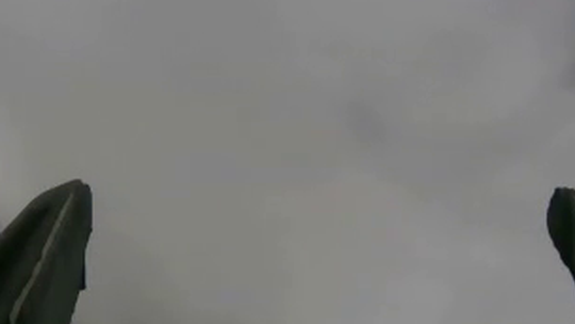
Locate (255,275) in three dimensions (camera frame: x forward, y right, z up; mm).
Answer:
(402, -21, -75)

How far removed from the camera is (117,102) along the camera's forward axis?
0.329 metres

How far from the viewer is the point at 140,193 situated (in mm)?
376

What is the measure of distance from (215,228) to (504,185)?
0.565 ft

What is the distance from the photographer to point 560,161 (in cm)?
27.7

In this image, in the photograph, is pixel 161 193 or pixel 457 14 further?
pixel 161 193

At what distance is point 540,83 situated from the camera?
0.255 m

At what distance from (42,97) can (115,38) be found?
0.071 m

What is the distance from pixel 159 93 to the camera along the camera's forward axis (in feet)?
1.038

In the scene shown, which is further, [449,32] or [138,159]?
[138,159]

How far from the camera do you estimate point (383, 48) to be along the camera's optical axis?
0.864ft

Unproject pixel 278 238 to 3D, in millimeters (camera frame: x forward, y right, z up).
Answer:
(368, -6, -46)

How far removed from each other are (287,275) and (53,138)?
0.166 metres

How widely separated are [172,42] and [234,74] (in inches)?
1.26

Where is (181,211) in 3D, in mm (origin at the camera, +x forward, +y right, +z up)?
(376, -65, -31)

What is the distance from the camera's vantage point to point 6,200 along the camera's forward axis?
0.426m

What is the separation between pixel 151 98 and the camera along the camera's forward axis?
320mm

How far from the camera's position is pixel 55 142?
1.200ft

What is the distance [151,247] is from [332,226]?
0.136 meters

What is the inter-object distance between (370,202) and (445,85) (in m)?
0.084
